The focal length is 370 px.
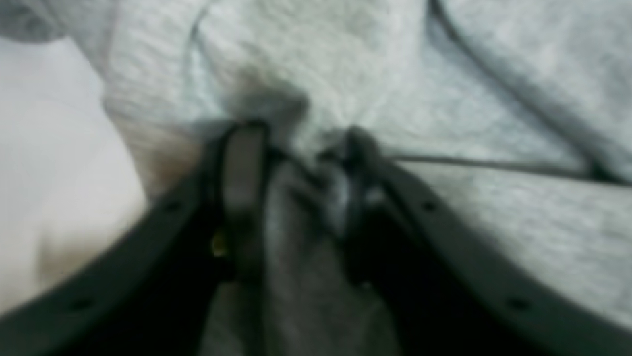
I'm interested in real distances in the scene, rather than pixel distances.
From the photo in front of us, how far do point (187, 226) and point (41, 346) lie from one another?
0.04 m

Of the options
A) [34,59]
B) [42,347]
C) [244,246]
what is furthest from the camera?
[34,59]

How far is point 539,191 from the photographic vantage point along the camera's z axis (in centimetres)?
11.8

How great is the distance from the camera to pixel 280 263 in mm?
100

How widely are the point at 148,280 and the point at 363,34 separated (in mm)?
90

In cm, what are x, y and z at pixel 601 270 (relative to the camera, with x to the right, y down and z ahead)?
(8.5, 2.7, 11.3)

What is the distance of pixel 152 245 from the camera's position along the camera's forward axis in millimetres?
71

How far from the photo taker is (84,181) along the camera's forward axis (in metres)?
0.12

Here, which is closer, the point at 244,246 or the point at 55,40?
the point at 244,246

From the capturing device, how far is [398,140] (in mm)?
119

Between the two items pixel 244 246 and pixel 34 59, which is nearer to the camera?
pixel 244 246

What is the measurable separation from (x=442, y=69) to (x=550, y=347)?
0.316 ft

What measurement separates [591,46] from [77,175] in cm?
17.7

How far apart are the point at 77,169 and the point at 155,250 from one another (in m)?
0.08

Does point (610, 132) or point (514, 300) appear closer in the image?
point (514, 300)

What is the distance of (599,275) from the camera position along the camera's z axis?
11.3 cm

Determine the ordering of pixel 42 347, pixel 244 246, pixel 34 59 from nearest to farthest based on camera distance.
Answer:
pixel 42 347, pixel 244 246, pixel 34 59

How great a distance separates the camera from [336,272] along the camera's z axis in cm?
10.5

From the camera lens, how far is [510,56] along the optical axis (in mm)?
120

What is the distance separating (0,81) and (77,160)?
42 mm

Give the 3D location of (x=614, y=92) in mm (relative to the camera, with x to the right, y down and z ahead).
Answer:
(95, -27, 120)

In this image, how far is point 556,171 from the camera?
0.412ft

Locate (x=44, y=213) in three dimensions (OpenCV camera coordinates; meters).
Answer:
(-0.093, 0.012, 0.122)
